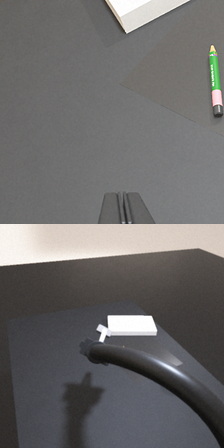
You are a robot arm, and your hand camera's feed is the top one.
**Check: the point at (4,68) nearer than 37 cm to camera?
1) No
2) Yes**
1

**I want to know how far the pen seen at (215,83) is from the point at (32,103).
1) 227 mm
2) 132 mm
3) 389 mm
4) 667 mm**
1

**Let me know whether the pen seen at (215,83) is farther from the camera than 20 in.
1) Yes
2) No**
2

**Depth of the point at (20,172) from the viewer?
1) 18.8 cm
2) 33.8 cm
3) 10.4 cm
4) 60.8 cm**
2

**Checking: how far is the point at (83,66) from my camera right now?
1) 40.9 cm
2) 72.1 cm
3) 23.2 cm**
1

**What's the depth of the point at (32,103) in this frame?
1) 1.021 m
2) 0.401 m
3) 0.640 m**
2

